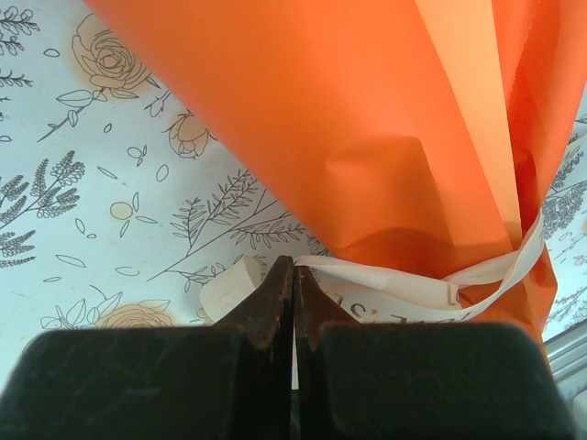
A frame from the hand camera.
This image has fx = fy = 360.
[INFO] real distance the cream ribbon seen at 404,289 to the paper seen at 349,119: 2.8 inches
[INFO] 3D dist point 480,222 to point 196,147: 4.8 inches
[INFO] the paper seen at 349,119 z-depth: 4.6 inches
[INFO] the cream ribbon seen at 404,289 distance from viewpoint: 5.7 inches
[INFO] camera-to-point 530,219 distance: 6.5 inches
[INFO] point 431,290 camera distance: 5.7 inches
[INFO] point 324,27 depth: 4.0 inches
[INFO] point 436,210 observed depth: 5.4 inches
